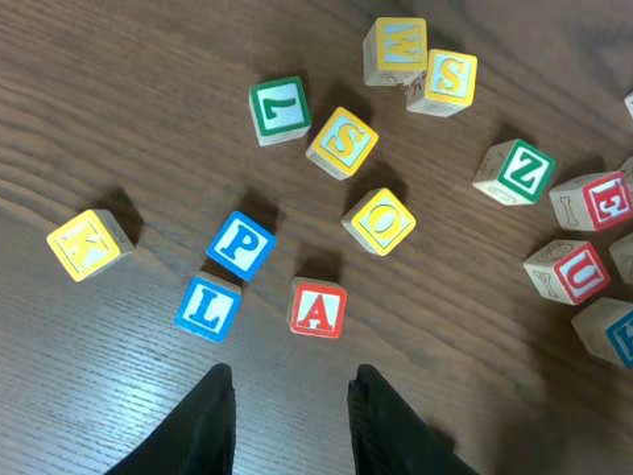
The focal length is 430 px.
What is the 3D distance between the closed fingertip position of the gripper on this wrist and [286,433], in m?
0.209

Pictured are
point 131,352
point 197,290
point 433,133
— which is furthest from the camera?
point 433,133

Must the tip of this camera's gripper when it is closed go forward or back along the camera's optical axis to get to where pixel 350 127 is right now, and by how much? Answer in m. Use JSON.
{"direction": "forward", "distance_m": 0.153}

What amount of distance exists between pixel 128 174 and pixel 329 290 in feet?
0.466

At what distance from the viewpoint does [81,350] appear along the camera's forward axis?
0.846ft

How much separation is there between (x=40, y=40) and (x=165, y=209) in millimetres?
126

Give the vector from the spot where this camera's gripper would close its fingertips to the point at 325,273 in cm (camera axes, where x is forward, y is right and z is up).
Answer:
(18.5, 1.2, 1.0)

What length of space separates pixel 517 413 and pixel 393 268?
137 mm

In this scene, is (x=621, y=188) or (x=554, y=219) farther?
(x=554, y=219)

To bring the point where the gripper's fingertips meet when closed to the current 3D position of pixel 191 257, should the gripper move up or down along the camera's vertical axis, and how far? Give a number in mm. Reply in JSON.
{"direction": "up", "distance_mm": 21}

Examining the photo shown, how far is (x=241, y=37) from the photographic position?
0.872ft

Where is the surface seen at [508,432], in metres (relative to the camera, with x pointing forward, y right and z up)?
(0.305, 0.133, -0.136)

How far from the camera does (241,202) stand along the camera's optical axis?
27.0cm

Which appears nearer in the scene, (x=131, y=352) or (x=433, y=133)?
(x=131, y=352)

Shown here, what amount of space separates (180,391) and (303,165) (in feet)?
0.541

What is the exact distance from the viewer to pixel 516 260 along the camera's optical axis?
11.85 inches

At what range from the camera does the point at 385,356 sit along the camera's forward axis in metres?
0.289

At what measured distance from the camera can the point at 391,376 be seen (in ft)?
0.952

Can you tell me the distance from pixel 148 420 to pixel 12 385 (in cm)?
8.6

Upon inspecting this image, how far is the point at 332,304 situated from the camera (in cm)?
25.1

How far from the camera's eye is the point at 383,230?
9.99 inches

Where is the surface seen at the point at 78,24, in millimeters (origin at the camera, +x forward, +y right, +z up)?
(250, -145, 130)

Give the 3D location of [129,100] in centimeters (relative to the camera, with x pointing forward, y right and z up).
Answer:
(25.6, -11.5, 8.4)

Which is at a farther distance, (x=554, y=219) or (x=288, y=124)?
(x=554, y=219)

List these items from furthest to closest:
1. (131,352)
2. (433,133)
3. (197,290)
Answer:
(433,133) → (131,352) → (197,290)

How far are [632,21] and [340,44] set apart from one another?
0.206m

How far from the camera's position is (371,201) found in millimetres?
252
